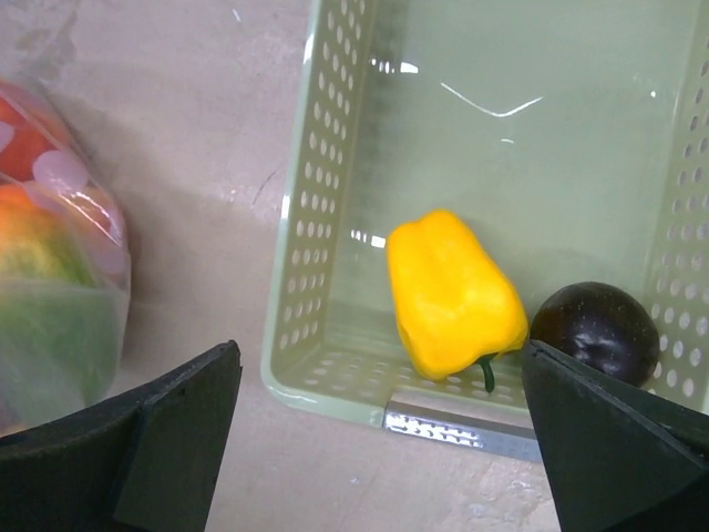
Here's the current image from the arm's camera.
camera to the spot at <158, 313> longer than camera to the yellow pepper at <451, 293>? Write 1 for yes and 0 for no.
1

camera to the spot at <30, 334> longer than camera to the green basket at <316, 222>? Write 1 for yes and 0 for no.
0

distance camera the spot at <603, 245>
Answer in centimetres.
27.8 centimetres

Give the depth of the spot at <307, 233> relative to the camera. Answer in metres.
0.258 metres

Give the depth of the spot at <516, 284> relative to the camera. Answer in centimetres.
29.0 centimetres

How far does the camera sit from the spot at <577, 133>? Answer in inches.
11.0 inches

